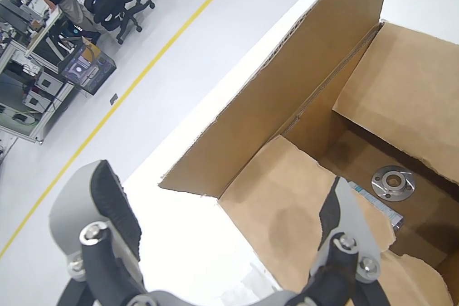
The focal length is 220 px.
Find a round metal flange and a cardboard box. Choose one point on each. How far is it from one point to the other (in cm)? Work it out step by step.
Round metal flange: pixel (392, 182), depth: about 30.8 cm
Cardboard box: pixel (334, 89), depth: about 27.7 cm
Gap across the image: about 16.1 cm
Depth gap = 30.8 - 27.7 = 3.1 cm
Distance = sqrt(gap across the image^2 + depth gap^2) = sqrt(16.1^2 + 3.1^2) = 16.4 cm
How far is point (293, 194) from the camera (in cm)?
24.1
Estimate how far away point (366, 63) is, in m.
0.27
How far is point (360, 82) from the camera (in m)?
0.27
